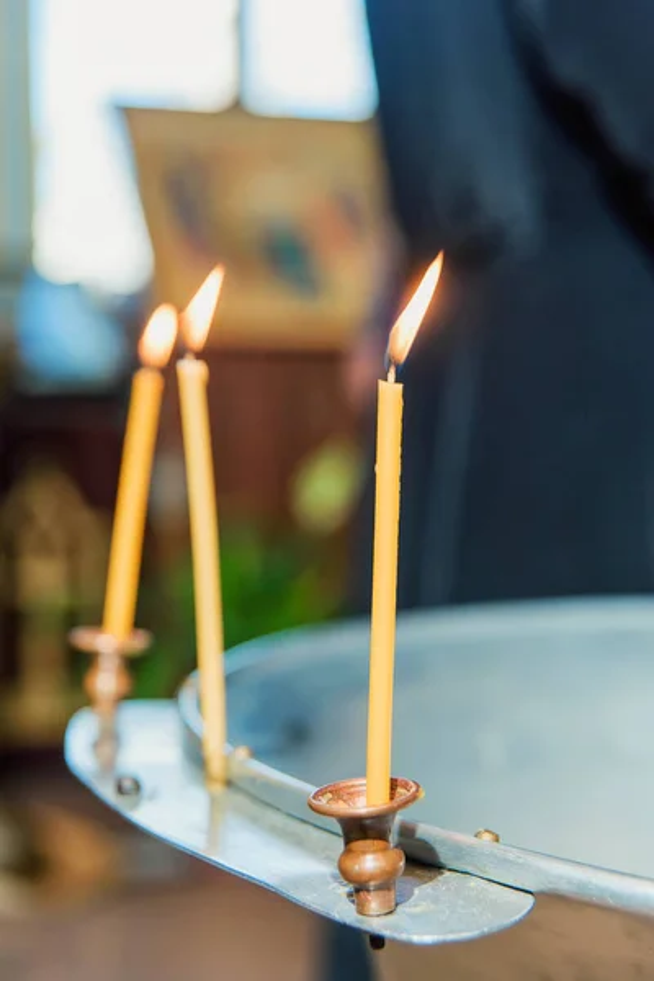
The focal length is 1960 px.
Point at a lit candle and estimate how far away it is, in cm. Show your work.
Position in the image: (386, 543)
Edges: (371, 803), (440, 254)
Size in the image = √((440 − 371)² + (803 − 254)²) = 553 px
True size ≈ 15.4 cm
Distance from the camera = focal length × true size ÷ size in the image = 1960 × 15.4 ÷ 553 = 54.6 cm
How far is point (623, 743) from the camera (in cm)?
86.3
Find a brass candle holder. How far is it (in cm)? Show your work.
Position in the image: (367, 839)
Edges: (357, 777), (380, 914)
Size in the image = √((380 − 357)² + (914 − 777)²) = 139 px
True size ≈ 3.9 cm
Distance from the camera = focal length × true size ÷ size in the image = 1960 × 3.9 ÷ 139 = 55.0 cm
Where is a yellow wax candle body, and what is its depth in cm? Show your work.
Position in the image: (203, 561)
Edges: (193, 358), (219, 783)
Size in the image = √((219 − 193)² + (783 − 358)²) = 426 px
True size ≈ 14.8 cm
Distance from the camera = focal length × true size ÷ size in the image = 1960 × 14.8 ÷ 426 = 68.1 cm
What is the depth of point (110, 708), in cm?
75.9
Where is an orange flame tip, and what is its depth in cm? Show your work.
Position in the image: (414, 314)
Edges: (391, 371), (442, 252)
Size in the image = √((442 − 391)² + (371 − 252)²) = 129 px
True size ≈ 3.9 cm
Distance from the camera = focal length × true size ÷ size in the image = 1960 × 3.9 ÷ 129 = 59.3 cm
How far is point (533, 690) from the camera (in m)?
0.881
